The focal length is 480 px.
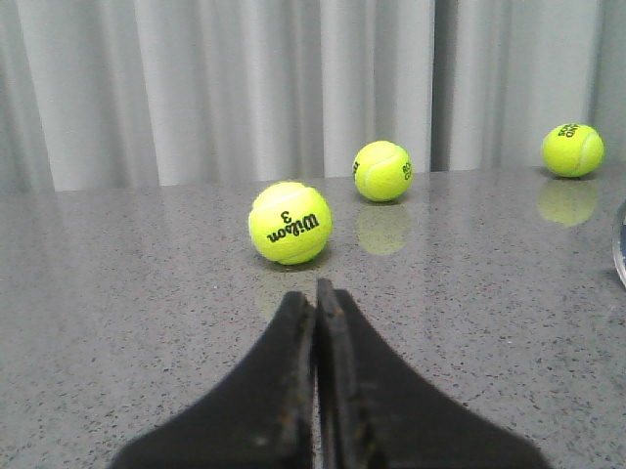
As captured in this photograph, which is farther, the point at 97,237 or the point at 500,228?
the point at 97,237

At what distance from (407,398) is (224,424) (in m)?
0.025

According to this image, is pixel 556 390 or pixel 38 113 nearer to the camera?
pixel 556 390

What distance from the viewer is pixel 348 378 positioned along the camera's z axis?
76mm

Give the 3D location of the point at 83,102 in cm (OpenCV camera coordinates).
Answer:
(-30.6, -14.7, 64.3)

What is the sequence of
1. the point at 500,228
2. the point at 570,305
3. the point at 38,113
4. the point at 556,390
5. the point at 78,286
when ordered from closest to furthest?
the point at 556,390, the point at 570,305, the point at 78,286, the point at 500,228, the point at 38,113

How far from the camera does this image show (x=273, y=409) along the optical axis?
0.064m

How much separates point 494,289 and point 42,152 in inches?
23.81

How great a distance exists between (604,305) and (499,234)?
13.1cm

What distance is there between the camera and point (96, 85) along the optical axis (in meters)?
0.645

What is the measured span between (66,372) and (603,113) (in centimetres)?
72.6

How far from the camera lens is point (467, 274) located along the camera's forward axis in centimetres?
36.6

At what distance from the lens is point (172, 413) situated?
24.1cm

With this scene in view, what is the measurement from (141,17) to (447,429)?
643 millimetres

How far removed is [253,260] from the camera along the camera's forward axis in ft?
1.356

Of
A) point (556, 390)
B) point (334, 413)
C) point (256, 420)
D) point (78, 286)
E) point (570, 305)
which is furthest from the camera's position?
point (78, 286)

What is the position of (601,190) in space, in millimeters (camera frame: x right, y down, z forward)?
(324, -26, 546)

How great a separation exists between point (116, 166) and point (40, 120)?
109mm

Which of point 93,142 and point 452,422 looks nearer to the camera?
point 452,422

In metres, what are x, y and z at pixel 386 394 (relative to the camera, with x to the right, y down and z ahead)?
(0.010, 0.026, 0.069)

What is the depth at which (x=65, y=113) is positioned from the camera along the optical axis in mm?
636

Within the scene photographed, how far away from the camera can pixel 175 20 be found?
61.4 cm

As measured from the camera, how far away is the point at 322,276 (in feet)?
1.232
